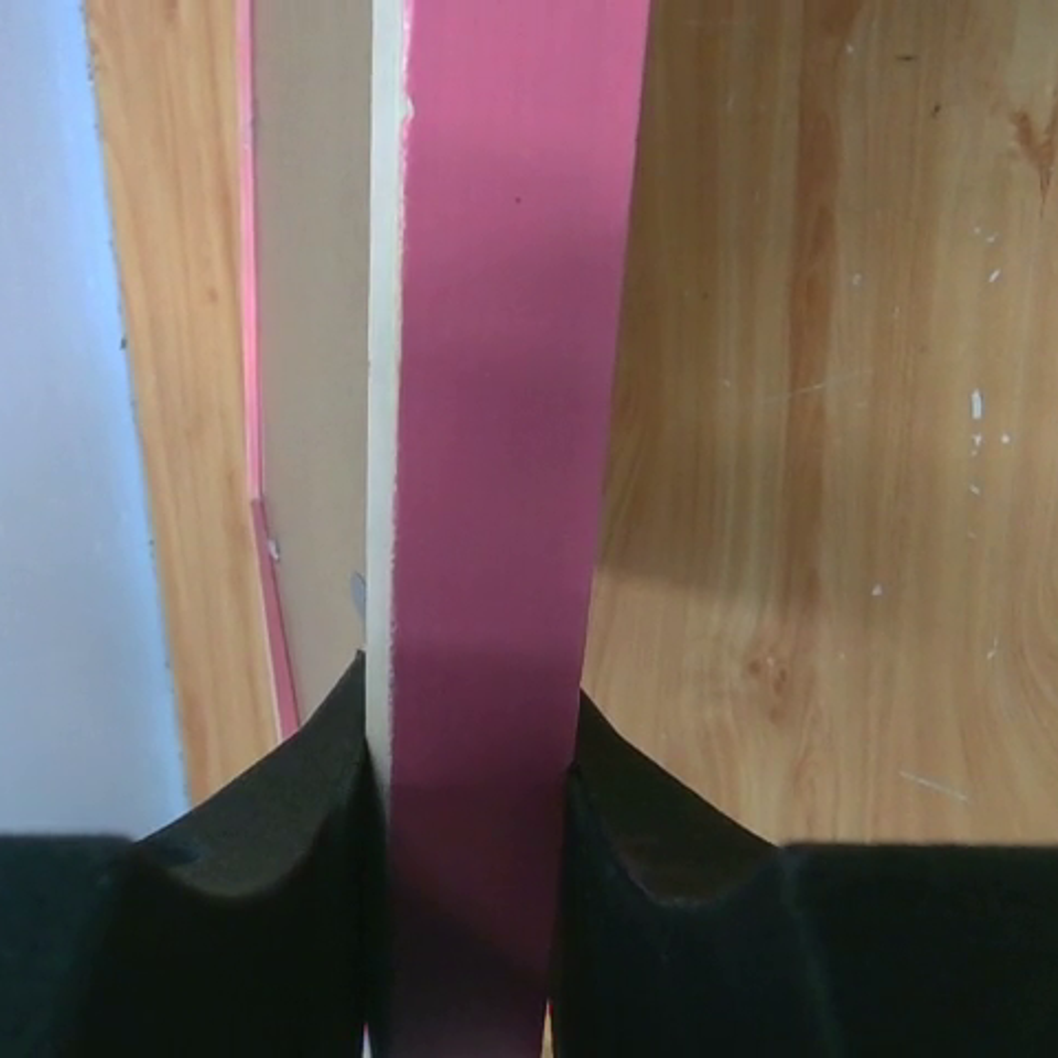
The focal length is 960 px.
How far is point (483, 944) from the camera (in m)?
0.101
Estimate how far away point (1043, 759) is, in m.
0.302
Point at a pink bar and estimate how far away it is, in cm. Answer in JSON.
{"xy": [523, 71], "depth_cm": 7.3}
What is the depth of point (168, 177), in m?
0.532
